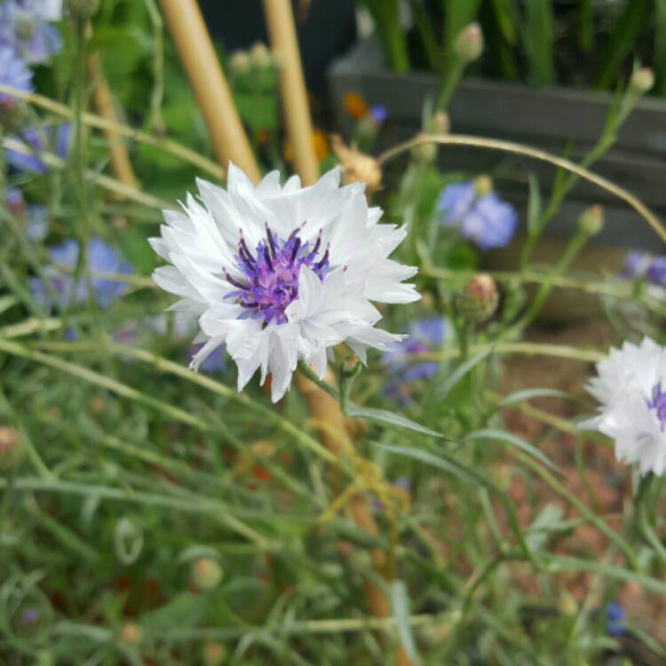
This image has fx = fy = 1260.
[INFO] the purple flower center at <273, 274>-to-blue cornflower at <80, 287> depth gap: 19 centimeters
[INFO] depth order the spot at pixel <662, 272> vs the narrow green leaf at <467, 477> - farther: The spot at pixel <662, 272>
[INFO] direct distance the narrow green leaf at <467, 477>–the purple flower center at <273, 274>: 7 centimeters
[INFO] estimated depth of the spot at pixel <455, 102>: 57 centimeters
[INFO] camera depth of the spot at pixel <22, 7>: 38 centimeters
